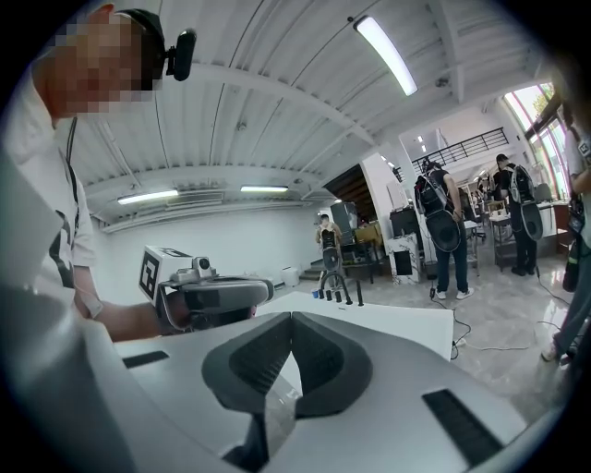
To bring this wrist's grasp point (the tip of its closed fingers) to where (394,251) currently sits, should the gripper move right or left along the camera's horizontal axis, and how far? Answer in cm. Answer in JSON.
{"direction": "right", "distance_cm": 178.1}

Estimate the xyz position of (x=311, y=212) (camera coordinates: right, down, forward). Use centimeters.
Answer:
(79.5, -118.6, 533.7)

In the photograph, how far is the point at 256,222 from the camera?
4.083 meters

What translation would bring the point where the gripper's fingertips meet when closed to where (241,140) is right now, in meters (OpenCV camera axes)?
(-0.764, -1.633, 1.721)

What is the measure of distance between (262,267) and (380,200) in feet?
11.630

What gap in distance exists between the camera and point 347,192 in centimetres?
411.1

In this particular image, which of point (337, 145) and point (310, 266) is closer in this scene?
point (337, 145)

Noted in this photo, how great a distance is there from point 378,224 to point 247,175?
2935 mm

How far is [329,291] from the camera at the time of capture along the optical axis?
115.5 centimetres

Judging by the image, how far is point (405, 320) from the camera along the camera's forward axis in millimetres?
588

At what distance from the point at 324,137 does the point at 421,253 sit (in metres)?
2.945

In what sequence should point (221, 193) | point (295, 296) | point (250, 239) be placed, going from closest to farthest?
1. point (295, 296)
2. point (221, 193)
3. point (250, 239)

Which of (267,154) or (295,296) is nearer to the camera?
(295,296)

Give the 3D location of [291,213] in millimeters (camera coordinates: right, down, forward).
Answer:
(4, -999, 4815)

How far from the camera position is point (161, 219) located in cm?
244.5

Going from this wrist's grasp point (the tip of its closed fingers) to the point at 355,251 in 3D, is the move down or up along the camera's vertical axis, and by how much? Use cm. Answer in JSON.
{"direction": "down", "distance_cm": 16.4}

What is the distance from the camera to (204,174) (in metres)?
2.074

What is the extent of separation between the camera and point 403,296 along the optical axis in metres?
1.669

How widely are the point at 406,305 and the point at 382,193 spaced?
2726mm

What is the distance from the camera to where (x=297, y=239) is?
15.712ft

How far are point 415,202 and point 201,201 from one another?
13.949ft

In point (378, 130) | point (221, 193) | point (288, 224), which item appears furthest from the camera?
point (288, 224)

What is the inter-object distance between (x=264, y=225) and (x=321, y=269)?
2.235 metres

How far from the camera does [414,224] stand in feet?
7.472

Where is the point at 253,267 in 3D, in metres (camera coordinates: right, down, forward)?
(-1.055, 0.699, 3.814)

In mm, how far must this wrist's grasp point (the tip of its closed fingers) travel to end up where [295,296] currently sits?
1501
